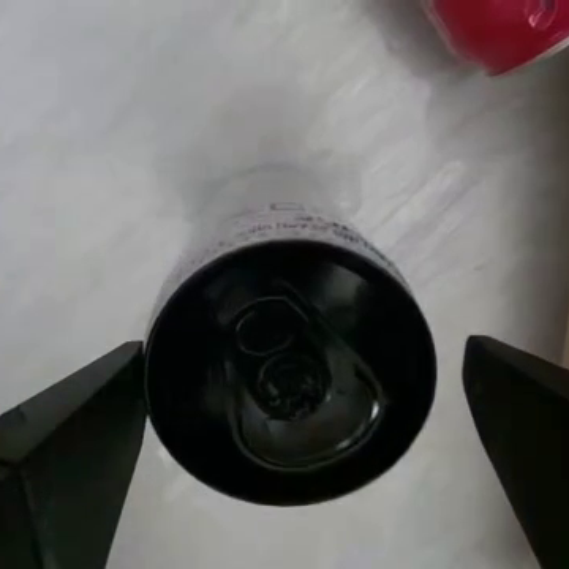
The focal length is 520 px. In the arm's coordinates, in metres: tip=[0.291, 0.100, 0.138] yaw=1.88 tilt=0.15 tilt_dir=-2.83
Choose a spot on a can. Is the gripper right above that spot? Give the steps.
Can: at (290, 380)
Where the gripper would land: (302, 374)
Error right in the picture: about -0.003 m
Error up in the picture: about 0.002 m
Picture right, in the arm's axes = (cos(yaw), sin(yaw)) = (cos(1.88), sin(1.88)) = (-0.304, 0.953)
Picture up, in the arm's axes = (-sin(yaw), cos(yaw)) = (-0.953, -0.304)
Move = error right * picture right + error up * picture up = -0.003 * (-0.304, 0.953) + 0.002 * (-0.953, -0.304) = (-0.001, -0.003) m
Target = tip + move = (0.291, 0.100) + (-0.001, -0.003) = (0.290, 0.097) m
Distance to move = sqrt((-0.001)^2 + (-0.003)^2) = 0.003 m
Lined up (within 0.02 m)? 0.003 < 0.02, so yes
